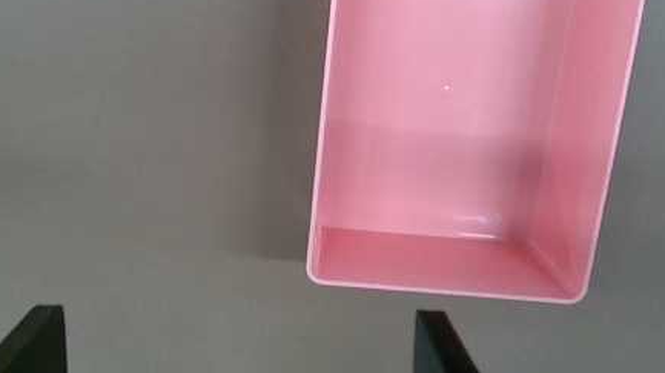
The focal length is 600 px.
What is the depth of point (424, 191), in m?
0.594
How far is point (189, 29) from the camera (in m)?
0.569
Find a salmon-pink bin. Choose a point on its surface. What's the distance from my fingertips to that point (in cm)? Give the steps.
Where the fingertips would meet: pixel (245, 321), depth ≈ 16.4 cm
Salmon-pink bin: pixel (484, 19), depth ≈ 55.9 cm
Ahead = object depth - fingertip depth = 55.9 - 16.4 = 39.5 cm
Right of the fingertips ≈ 19.9 cm
Down from the fingertips ≈ -14.1 cm
Straight-line distance = √(ahead² + right² + down²) = √(39.5² + 19.9² + (-14.1)²) = 46.4 cm
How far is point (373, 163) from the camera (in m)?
0.589
